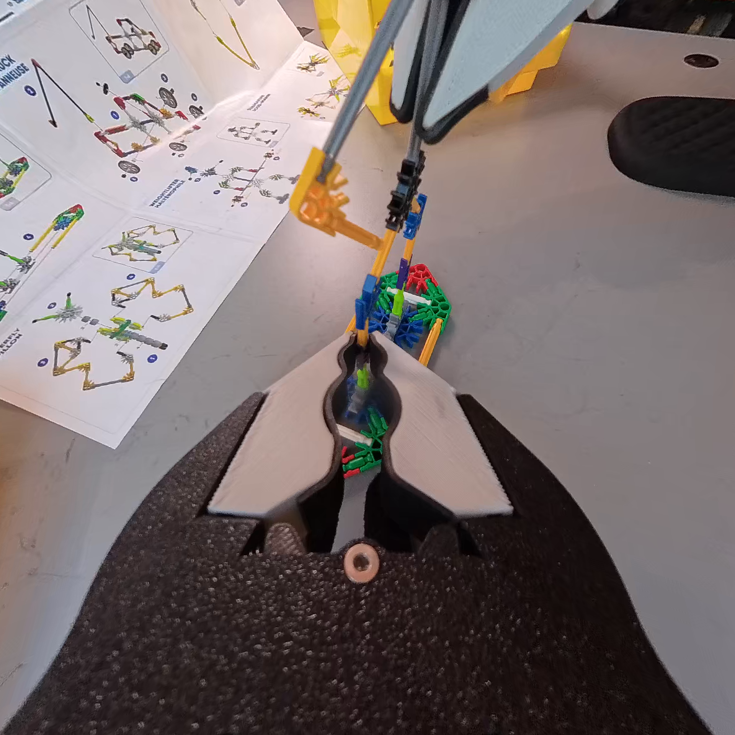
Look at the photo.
Operator: At what distance from the camera does pixel [629, 470] appear? Report lengths in inches. Round it. Leave out the unit.
Robot: 7
Operator: depth from camera for the folded instruction sheet @ [131, 238]
Report lengths in inches. Round it. Leave out the unit.
Robot: 11
Operator: What distance is there between the yellow corner connector @ [318, 198] and the grey tabletop @ [556, 378]? Report lengths in inches. Round it. Leave out the unit.
Robot: 7
Operator: Which sits in front relative to the camera, the yellow corner connector @ [318, 198] or the grey tabletop @ [556, 378]?
Robot: yellow corner connector
Operator: Taking depth into account, what's the distance between pixel [371, 108] and pixel [134, 211]? Report lengths in inches. Round it. Leave out the unit.
Robot: 11
Operator: Which is the more distant of pixel [335, 345] and pixel [59, 417]?
Robot: pixel [59, 417]
